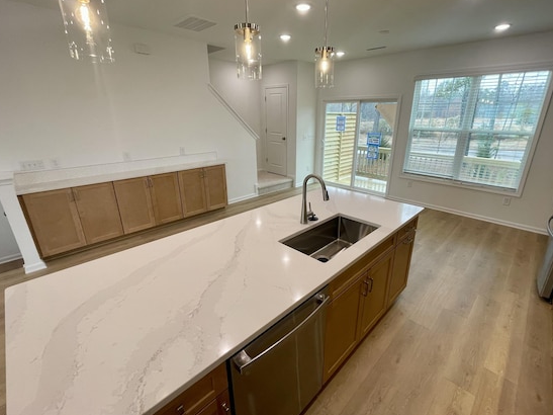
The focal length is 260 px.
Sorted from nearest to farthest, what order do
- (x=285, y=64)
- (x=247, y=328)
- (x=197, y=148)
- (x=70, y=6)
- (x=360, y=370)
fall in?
(x=247, y=328)
(x=70, y=6)
(x=360, y=370)
(x=197, y=148)
(x=285, y=64)

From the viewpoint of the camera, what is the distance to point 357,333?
1751 millimetres

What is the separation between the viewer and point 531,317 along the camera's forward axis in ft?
6.90

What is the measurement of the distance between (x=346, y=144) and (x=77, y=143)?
464 centimetres

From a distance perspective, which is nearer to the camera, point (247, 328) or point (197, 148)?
point (247, 328)

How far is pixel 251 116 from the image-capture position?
6165 millimetres

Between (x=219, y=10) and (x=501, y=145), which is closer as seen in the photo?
(x=219, y=10)

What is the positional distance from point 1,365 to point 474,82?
587 cm

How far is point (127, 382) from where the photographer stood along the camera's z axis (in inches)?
31.1

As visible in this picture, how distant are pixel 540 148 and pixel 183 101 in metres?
5.05

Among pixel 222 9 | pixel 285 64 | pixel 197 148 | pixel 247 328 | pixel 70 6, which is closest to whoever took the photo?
pixel 247 328

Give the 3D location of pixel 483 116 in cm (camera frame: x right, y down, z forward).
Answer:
(309, -134, 367)

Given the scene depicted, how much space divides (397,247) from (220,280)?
1352 millimetres

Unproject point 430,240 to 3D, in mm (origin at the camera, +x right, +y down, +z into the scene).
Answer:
(2073, 442, 3390)

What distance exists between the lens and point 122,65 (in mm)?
3401

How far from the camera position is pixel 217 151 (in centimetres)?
455

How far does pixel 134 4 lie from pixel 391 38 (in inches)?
123

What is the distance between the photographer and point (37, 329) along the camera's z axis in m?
1.00

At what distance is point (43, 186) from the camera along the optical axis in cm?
285

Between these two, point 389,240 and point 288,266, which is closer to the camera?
point 288,266

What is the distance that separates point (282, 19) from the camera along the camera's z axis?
9.41 ft

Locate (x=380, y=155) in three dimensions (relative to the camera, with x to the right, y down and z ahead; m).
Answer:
(2.10, -1.04, 5.09)

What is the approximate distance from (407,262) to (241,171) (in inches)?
136
